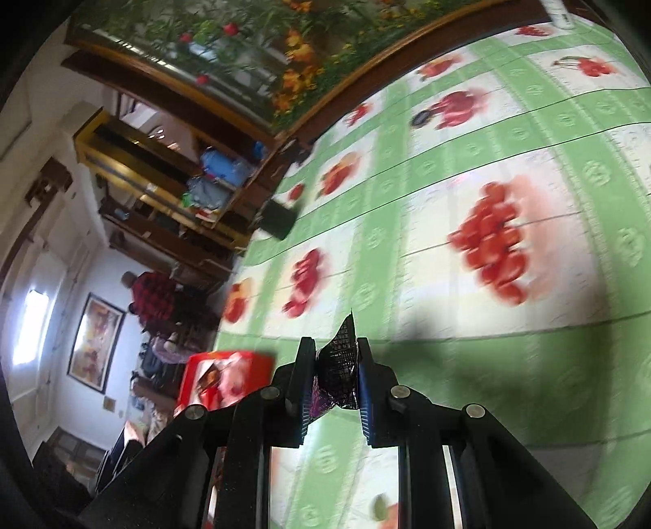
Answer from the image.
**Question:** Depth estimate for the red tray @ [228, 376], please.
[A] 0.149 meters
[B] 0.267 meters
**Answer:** B

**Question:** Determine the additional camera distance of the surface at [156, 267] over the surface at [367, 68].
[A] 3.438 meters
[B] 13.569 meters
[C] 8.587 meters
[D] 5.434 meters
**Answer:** A

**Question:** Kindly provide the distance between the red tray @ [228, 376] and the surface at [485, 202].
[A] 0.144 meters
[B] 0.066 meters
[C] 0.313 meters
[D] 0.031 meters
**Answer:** C

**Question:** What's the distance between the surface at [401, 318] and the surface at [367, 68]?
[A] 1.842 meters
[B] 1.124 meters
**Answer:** B

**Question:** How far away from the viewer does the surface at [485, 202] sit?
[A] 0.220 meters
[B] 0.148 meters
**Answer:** B

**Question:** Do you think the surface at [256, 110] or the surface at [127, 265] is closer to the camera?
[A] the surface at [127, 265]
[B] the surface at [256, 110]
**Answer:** B

